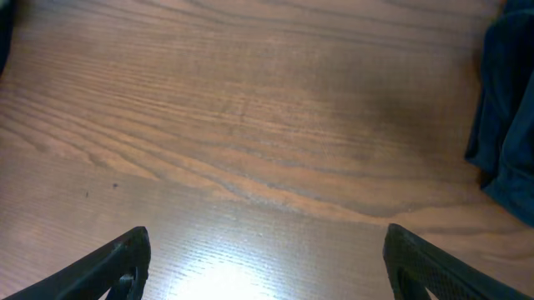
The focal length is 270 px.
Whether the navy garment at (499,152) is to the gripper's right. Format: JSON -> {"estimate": true}
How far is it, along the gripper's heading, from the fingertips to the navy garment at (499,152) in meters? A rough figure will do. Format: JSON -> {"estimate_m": 0.14}
